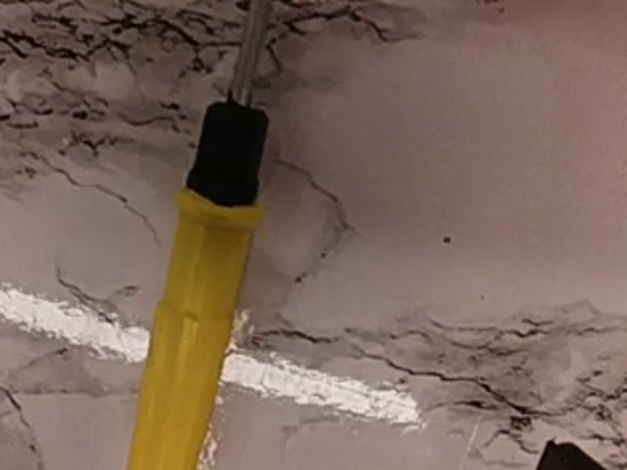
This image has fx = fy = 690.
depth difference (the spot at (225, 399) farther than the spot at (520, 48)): 2.3 cm.
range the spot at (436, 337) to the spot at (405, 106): 5.5 cm.
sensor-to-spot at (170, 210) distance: 15.3 cm.
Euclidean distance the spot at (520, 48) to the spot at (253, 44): 5.9 cm.
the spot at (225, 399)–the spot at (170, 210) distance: 4.9 cm.
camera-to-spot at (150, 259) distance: 15.7 cm.
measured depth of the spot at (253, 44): 14.3 cm.
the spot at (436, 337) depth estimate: 16.2 cm.
